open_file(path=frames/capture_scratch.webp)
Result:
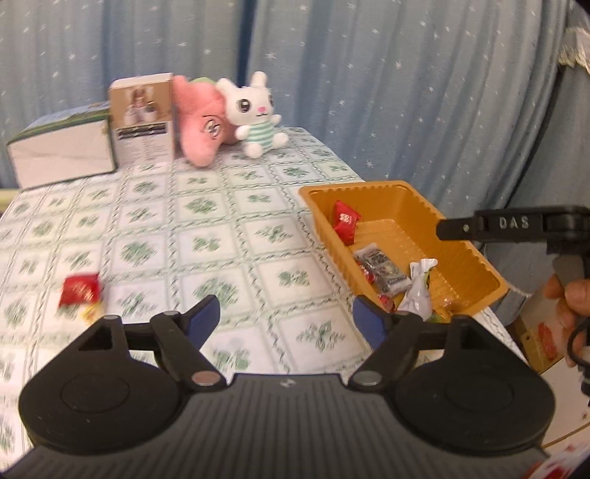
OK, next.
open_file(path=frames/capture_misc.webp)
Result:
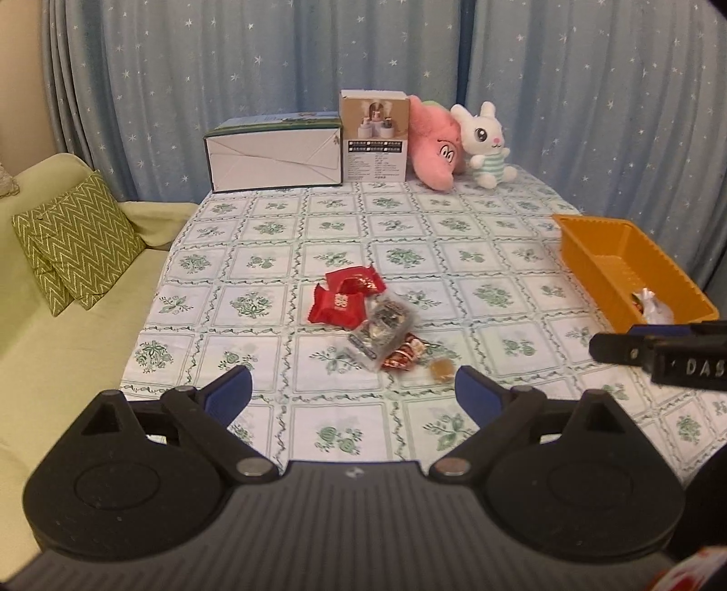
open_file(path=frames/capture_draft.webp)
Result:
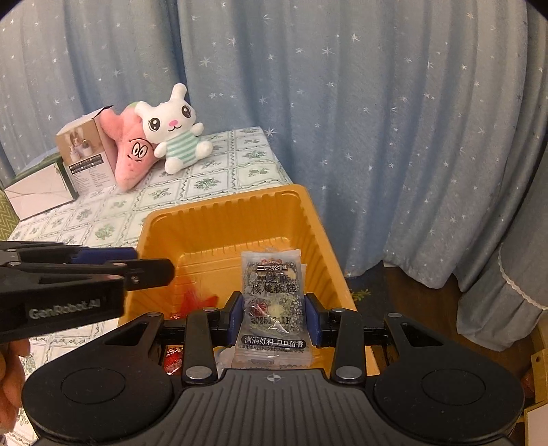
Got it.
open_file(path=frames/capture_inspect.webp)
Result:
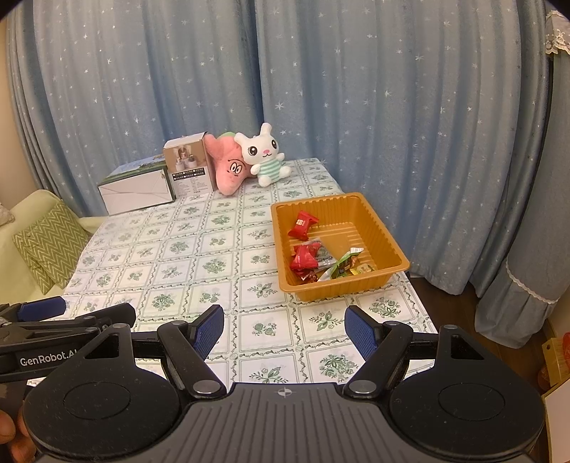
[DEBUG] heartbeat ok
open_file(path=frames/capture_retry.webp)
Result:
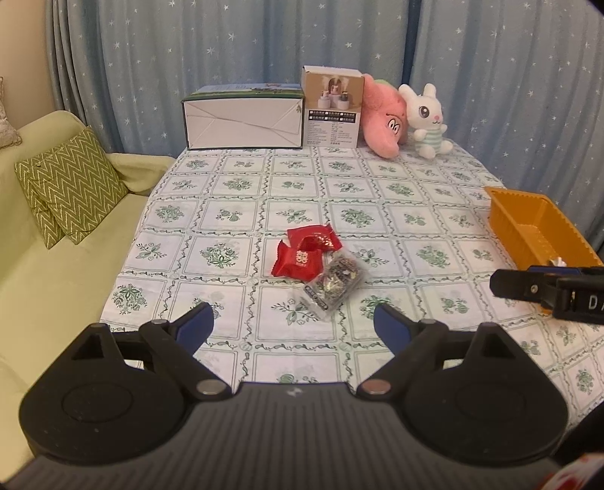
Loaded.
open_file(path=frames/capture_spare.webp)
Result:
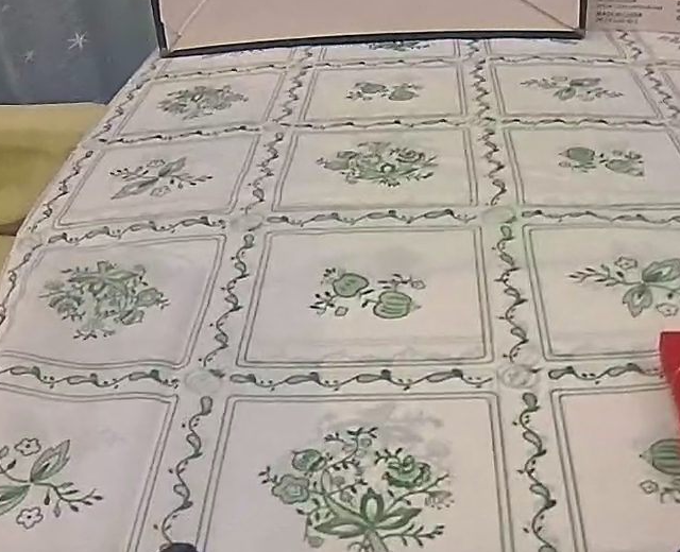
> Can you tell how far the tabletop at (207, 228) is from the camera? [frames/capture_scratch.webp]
0.399 metres
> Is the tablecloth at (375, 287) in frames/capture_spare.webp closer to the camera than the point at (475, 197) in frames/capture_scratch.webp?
yes
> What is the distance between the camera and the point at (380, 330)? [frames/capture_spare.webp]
0.269 metres
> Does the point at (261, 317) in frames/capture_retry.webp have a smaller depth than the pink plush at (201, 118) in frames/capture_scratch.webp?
yes
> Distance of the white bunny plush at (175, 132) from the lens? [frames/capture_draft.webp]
0.477 metres
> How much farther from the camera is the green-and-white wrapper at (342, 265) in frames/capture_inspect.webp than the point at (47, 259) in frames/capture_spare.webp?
0.156 metres
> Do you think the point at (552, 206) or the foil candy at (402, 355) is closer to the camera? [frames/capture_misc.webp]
the foil candy at (402, 355)
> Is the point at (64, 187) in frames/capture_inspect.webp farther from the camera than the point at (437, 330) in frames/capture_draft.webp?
yes
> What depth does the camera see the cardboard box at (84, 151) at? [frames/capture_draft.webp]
0.465 metres
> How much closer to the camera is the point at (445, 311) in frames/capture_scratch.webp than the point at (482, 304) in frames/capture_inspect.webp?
0.785 metres
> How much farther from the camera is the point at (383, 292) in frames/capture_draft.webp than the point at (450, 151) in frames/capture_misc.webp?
0.445 metres
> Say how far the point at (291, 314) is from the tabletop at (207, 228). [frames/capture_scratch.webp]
0.184 metres
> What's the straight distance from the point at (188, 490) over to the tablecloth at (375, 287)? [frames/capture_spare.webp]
0.105 metres
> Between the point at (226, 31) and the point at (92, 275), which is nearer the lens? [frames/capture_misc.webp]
the point at (226, 31)
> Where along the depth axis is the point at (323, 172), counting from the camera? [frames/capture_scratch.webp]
0.576 metres
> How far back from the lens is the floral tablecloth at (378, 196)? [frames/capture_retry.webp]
0.485 metres
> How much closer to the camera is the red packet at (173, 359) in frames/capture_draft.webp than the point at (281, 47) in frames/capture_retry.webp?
0.580 metres
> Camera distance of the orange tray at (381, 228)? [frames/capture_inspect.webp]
0.490 metres
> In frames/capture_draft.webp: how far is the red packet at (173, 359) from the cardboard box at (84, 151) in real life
0.542 metres
